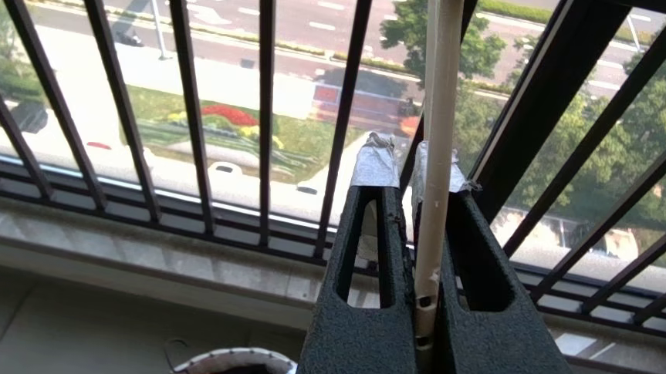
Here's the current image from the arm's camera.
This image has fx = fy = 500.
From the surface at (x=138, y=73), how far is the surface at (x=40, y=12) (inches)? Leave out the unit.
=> 6.2
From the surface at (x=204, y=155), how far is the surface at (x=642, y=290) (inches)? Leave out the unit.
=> 39.8
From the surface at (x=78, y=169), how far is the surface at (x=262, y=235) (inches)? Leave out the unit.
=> 17.0
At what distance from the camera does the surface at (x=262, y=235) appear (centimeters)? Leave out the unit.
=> 111.6
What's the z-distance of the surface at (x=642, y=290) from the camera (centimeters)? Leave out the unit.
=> 111.4
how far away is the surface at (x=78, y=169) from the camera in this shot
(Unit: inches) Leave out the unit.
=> 44.6
